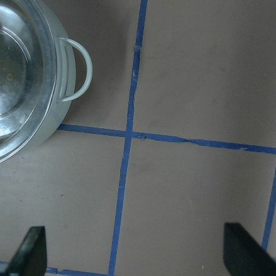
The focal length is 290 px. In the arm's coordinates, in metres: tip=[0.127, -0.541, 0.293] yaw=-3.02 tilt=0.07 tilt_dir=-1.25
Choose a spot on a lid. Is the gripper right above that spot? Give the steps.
Lid: pixel (9, 93)
Spot straight below the gripper: (122, 153)
Error right in the image ≈ -0.158 m
Error up in the image ≈ 0.094 m
Image right, in the arm's axes = (cos(yaw), sin(yaw)) = (cos(-3.02), sin(-3.02)) = (-0.993, -0.121)
Image up, in the arm's axes = (-sin(yaw), cos(yaw)) = (0.121, -0.993)
Move = error right × image right + error up × image up = -0.158 × (-0.993, -0.121) + 0.094 × (0.121, -0.993) = (0.168, -0.074) m
New position = tip + move = (0.127, -0.541) + (0.168, -0.074) = (0.295, -0.615) m
Distance to move = √(0.168² + (-0.074)²) = 0.184 m
Lined up (within 0.02 m)? 0.184 ≥ 0.02, so no
